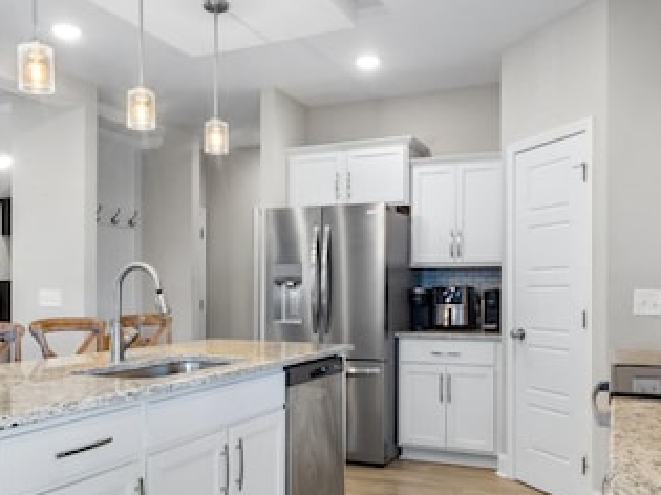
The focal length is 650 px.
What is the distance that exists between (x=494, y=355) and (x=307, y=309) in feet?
4.24

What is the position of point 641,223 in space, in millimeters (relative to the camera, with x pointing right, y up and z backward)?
(1551, 115, -3228)

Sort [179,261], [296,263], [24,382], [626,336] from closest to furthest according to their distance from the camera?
[24,382] < [626,336] < [296,263] < [179,261]

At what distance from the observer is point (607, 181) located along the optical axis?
10.8ft

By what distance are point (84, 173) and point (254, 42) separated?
164cm

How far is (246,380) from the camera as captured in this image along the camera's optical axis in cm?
247

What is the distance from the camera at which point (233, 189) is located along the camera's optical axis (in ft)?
22.4

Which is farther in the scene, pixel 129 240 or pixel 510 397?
pixel 129 240

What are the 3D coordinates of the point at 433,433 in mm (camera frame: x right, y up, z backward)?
(692, -1253, -4284)

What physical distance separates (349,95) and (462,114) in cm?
89

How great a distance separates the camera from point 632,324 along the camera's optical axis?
3.21 meters

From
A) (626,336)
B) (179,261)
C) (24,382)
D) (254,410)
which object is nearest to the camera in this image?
(24,382)

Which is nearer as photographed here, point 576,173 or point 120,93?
point 576,173

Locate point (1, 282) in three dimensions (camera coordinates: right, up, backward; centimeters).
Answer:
(-325, -35, -638)

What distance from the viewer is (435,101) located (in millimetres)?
5084

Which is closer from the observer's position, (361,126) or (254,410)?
(254,410)

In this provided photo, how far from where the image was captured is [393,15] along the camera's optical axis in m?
3.66

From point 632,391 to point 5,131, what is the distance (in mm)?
5550

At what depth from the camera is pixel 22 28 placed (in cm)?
371

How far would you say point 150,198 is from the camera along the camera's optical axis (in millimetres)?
6674

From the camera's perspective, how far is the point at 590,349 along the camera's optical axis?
333cm

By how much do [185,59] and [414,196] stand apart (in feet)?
5.94

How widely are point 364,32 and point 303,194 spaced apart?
4.63 feet
